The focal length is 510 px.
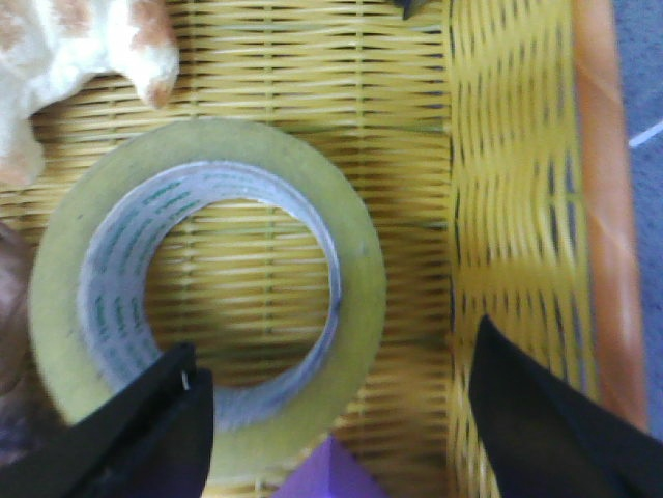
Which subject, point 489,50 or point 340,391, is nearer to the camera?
point 340,391

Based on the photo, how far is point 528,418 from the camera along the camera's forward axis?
86 mm

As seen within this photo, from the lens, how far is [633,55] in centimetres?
23.4

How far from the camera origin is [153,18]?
19.4 cm

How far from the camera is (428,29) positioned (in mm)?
226

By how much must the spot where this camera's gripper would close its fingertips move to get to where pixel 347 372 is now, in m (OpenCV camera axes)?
(0.003, 0.010, 0.042)

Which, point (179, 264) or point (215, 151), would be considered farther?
point (179, 264)

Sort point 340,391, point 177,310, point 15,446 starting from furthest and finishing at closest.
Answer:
point 177,310 → point 15,446 → point 340,391

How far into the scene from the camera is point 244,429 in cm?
15.5

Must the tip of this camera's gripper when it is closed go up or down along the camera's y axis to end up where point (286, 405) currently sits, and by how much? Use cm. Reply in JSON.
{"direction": "down", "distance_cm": 2.0}

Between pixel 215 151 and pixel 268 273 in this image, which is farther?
pixel 268 273

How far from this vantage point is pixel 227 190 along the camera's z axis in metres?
0.197

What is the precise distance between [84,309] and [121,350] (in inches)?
0.79

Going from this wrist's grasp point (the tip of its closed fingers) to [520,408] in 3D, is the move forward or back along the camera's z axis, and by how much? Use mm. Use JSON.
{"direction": "back", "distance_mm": 27}

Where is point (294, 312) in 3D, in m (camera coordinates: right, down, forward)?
(-0.014, 0.032, 0.213)

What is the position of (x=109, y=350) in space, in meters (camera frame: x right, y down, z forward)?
(-0.071, 0.036, 0.166)

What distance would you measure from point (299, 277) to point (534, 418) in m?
0.138

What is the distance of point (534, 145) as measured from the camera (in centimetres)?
17.3

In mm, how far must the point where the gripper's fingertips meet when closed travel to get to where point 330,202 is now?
66

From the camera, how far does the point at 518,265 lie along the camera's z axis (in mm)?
178

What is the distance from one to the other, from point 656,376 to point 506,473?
0.523ft

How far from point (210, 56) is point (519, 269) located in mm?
154

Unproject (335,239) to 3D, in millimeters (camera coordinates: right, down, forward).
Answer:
(2, 1, 165)

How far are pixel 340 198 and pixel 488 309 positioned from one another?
0.239 feet

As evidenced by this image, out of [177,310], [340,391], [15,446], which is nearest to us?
[340,391]

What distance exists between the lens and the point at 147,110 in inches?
8.70

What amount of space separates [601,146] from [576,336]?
0.058 m
